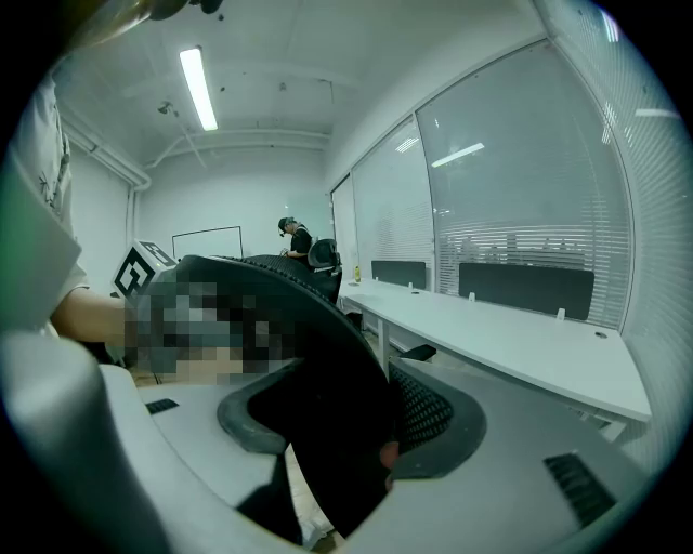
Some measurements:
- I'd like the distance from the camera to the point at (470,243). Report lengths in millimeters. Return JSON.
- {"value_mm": 945}
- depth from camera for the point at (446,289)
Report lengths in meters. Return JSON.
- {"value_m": 1.160}
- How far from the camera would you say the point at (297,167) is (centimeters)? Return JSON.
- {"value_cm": 289.7}
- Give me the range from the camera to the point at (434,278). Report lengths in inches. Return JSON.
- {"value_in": 49.1}
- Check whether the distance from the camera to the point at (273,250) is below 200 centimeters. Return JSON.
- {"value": false}
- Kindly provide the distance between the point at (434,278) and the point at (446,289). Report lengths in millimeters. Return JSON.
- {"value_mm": 134}
